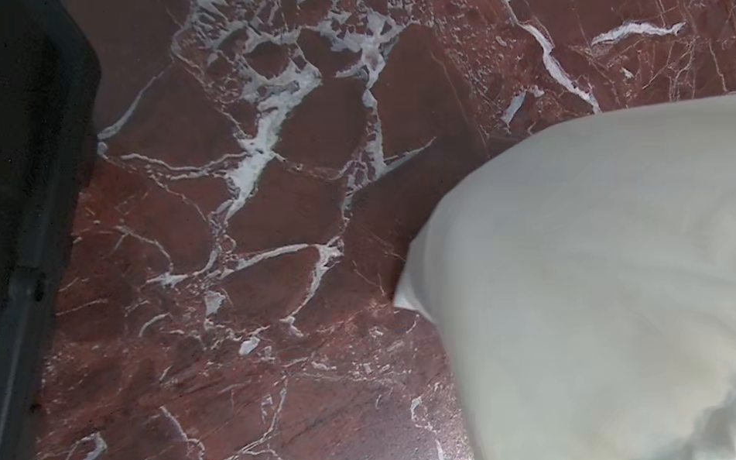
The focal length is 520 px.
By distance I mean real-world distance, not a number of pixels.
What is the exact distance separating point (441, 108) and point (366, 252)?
11.9 cm

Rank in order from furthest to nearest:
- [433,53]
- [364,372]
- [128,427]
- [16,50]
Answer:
[433,53]
[364,372]
[128,427]
[16,50]

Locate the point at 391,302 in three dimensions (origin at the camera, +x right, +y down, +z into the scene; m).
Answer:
(0.019, 0.049, 0.378)

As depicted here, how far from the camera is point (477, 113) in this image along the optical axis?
41.7 centimetres

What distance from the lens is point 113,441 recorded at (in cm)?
33.0

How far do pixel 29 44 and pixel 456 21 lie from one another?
286mm

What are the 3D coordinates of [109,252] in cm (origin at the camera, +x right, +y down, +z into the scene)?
(-13.7, 1.5, 34.5)

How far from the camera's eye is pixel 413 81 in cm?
40.7

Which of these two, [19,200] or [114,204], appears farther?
[114,204]

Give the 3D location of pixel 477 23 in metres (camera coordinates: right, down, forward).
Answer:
(0.090, -0.152, 0.429)

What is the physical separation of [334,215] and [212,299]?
89 millimetres

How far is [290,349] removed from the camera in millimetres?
358

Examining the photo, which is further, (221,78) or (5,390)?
(221,78)

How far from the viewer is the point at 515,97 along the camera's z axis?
16.88 inches

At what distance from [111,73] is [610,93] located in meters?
0.371

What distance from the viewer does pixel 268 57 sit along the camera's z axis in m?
0.384

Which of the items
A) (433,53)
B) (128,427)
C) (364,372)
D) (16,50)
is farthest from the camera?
(433,53)

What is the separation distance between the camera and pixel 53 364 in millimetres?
330

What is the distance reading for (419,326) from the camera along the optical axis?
1.251 ft

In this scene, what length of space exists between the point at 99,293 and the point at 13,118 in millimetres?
148

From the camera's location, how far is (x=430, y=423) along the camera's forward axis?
372 millimetres

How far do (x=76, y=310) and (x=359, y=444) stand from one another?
174 millimetres

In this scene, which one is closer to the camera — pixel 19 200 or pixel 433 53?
pixel 19 200
